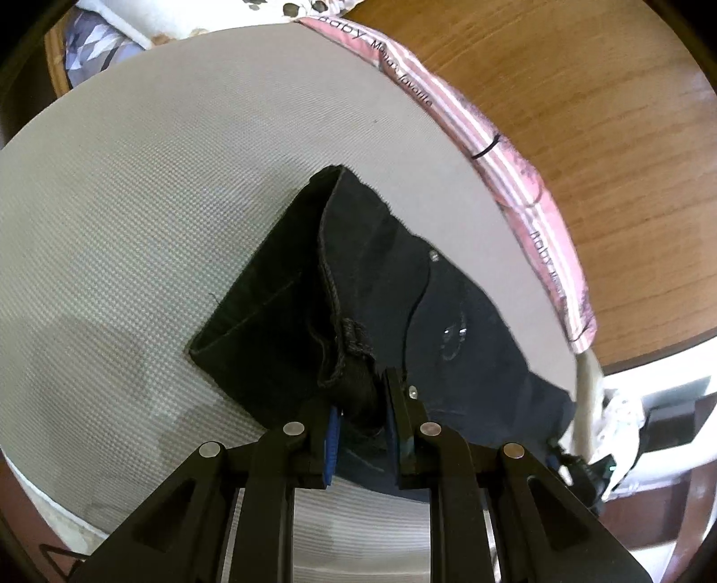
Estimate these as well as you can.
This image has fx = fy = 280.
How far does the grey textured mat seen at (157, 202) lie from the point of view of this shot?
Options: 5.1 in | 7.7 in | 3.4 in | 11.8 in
5.1 in
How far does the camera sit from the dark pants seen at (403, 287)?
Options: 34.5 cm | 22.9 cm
22.9 cm
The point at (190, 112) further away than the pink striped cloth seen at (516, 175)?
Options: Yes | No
No
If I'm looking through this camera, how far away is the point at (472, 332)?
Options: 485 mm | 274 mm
274 mm
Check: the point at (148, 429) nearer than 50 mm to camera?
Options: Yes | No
No
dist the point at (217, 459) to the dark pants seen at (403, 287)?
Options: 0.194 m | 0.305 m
0.194 m
